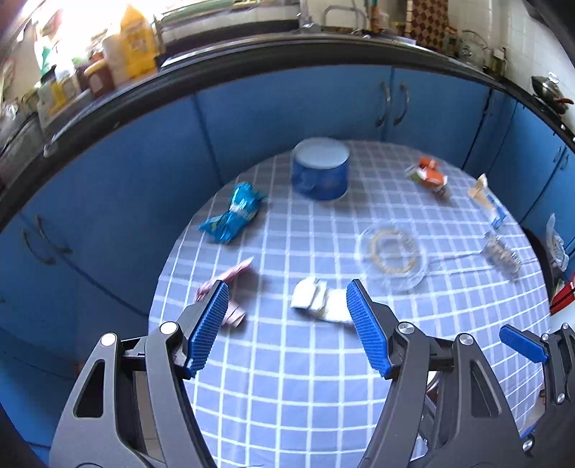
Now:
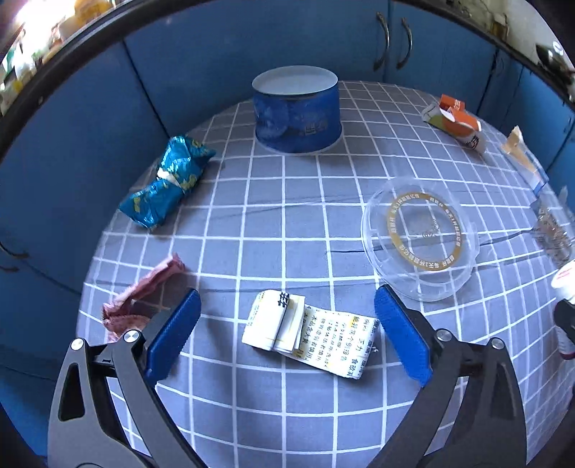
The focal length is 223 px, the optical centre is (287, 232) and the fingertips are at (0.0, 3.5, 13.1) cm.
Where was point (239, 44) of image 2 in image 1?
[277, 111]
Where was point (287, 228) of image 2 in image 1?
[314, 247]
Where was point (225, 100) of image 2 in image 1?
[265, 152]
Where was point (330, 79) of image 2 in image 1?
[343, 154]
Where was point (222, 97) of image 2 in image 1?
[263, 150]
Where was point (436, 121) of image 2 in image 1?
[414, 177]
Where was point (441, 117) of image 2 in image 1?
[416, 175]
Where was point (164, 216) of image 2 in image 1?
[234, 236]
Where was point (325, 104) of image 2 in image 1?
[339, 173]
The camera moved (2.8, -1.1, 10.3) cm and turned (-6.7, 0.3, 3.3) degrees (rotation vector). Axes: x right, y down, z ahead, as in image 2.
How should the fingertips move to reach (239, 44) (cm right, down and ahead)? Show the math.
Same point in image 1: (277, 111)
Lens distortion: too large to triangulate
Estimated depth ≈ 17.5 cm
Right of the camera ≈ -5.3 cm
Down from the camera ≈ -20.8 cm
From the fingertips = (right, down, depth) − fingertips = (-5.3, -20.8, 17.5) − (0.0, 3.5, 13.1) = (-5.3, -24.3, 4.4) cm
Between the fingers? no
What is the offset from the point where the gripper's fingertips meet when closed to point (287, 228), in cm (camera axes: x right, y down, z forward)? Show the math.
Same point in image 1: (314, 247)
Lens distortion: small
Corrected for the turn = (314, 247) rotated by (6.7, -0.3, -3.3) degrees = (313, 219)
Parallax in x = 313 − 287 = 26 px
Pixels from centre = 313 − 287 = 26 px
Depth = (focal length × move right − pixels from centre × move ahead) ÷ parallax = (223 × 2.8 − 26 × 10.3) ÷ 26 = (624.4 − 267.8) ÷ 26 = 356.6 ÷ 26 = 13.7 cm
Right of the camera = (x − centre x) × depth ÷ focal length = (287 − 287) × 13.7 ÷ 223 = 0.0 cm
Down from the camera = (y − centre y) × depth ÷ focal length = (228 − 232) × 13.7 ÷ 223 = -0.2 cm
From the fingertips = (right, down, depth) − fingertips = (0.0, -0.2, 13.7) − (0.0, 3.5, 13.1) = (0.0, -3.7, 0.6) cm
Between the fingers? no
